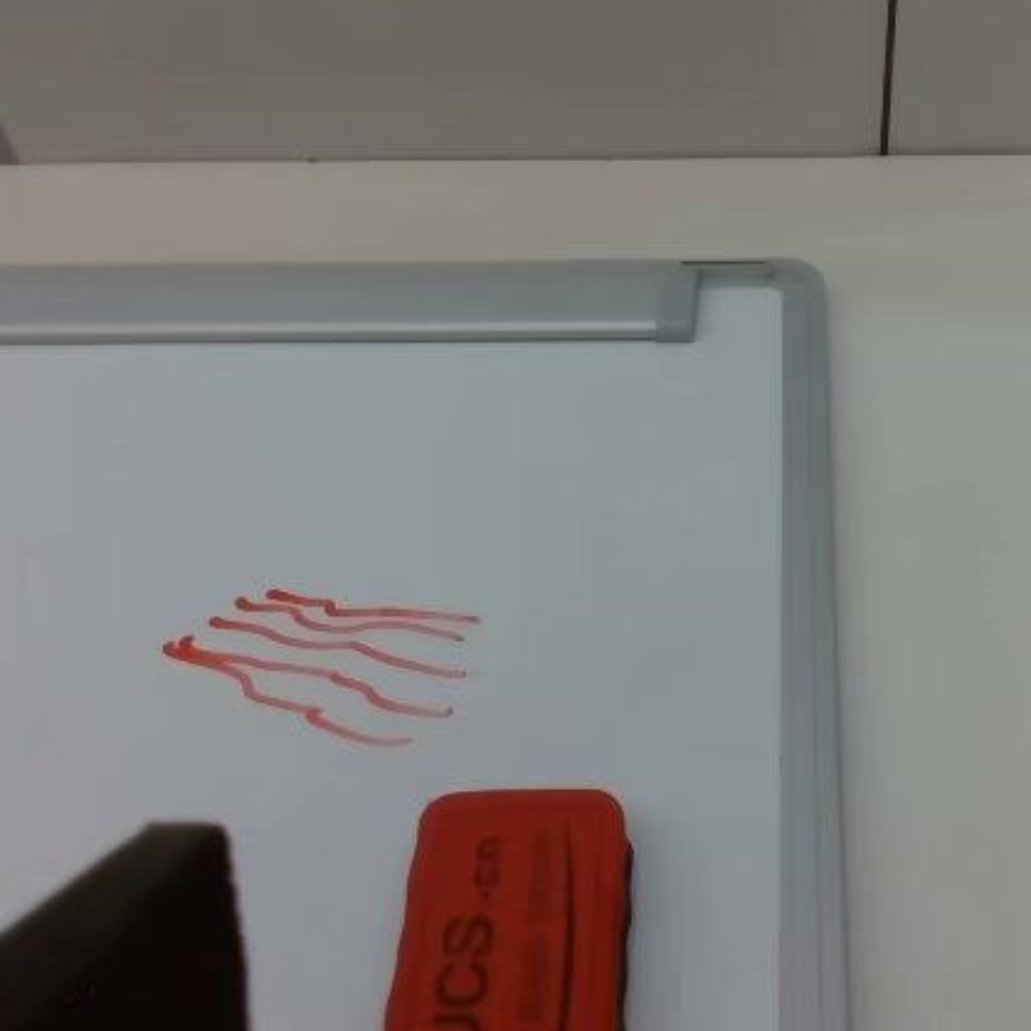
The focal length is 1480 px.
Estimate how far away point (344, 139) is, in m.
0.688
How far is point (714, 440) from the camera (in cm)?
53.6
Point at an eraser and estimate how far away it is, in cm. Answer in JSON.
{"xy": [501, 943], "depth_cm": 36.7}
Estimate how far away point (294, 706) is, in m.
0.458
